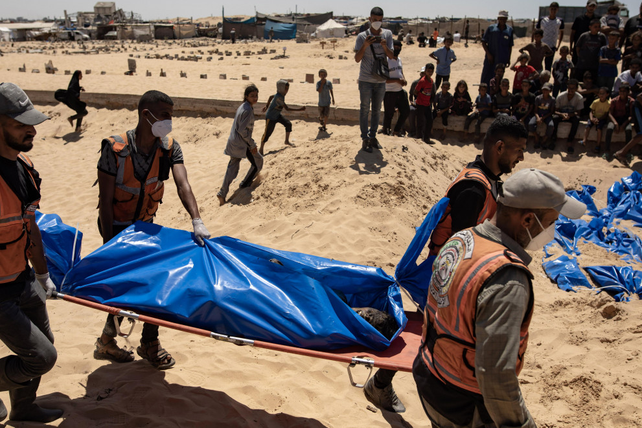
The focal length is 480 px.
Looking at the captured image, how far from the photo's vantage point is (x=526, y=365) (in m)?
4.30

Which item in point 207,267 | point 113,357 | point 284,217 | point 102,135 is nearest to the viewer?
point 207,267

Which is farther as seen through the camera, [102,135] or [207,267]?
[102,135]

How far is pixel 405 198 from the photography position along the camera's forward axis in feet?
22.2

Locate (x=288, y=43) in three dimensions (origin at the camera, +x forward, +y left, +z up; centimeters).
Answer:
(3458, 234, 1218)

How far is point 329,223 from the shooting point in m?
6.27

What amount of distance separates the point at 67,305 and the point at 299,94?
969cm

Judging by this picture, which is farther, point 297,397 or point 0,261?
point 297,397

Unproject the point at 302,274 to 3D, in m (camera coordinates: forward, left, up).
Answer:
(3.20, 0.12, -0.40)

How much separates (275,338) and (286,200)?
4.35 meters

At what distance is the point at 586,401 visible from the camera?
3.73 meters

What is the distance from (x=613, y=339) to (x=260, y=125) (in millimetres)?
7433

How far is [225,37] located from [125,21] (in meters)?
25.8

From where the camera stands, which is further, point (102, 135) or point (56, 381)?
point (102, 135)

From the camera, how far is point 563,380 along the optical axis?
399cm

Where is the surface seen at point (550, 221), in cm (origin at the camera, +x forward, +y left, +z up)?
(202, -94, -3)

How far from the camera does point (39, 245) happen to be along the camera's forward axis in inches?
119

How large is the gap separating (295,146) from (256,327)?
6348 millimetres

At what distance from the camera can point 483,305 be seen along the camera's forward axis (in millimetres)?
1843

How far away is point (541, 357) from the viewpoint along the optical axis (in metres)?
4.38

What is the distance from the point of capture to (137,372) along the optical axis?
365 centimetres

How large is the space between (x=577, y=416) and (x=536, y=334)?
3.86 feet

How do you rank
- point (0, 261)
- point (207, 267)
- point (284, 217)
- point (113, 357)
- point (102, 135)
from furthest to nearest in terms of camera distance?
point (102, 135) > point (284, 217) > point (113, 357) > point (207, 267) > point (0, 261)
